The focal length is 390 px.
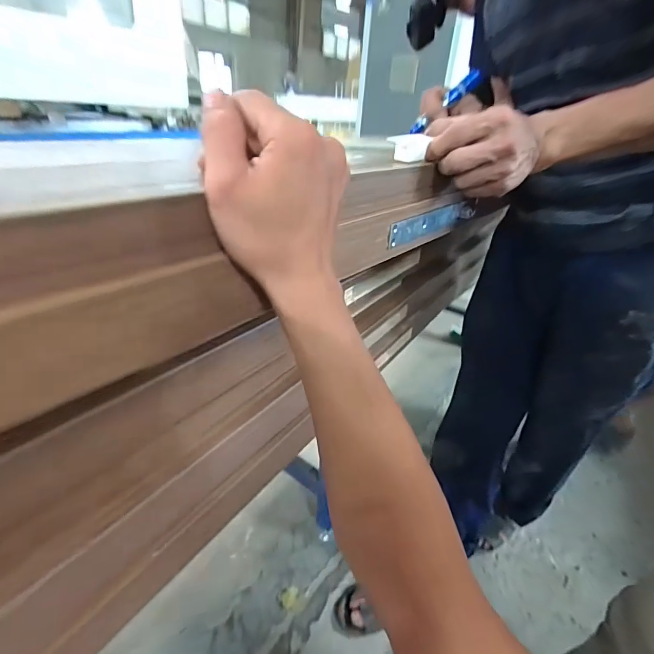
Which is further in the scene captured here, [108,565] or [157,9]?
[157,9]

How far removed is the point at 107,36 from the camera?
188.1 cm

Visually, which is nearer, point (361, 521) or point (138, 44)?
point (361, 521)

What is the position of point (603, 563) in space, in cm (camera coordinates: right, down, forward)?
(70.7, 60.4, 99.3)

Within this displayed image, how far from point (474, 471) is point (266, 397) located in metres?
0.642

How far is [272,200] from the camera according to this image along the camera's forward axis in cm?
20.8

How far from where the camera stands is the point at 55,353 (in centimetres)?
17.6

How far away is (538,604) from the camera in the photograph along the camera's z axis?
0.909 m

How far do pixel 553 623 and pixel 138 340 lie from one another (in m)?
1.120

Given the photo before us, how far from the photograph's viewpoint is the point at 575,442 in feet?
2.369

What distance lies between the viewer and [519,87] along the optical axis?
60.8cm

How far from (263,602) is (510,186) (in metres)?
0.974

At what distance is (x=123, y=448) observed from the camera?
315 mm

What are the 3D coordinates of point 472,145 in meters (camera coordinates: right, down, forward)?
(0.148, -0.186, 0.396)

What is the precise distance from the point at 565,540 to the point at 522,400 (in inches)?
22.84

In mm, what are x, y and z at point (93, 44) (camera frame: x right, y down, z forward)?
(-1112, -1345, 1851)

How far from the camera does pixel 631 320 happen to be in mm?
567

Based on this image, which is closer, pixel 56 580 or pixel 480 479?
pixel 56 580

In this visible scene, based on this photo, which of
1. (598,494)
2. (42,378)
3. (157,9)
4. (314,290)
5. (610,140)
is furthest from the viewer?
(157,9)

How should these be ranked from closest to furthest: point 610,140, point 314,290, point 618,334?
point 314,290
point 610,140
point 618,334

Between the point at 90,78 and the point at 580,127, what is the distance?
91.11 inches

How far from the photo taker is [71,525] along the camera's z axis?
30.0 centimetres

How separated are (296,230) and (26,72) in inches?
93.49
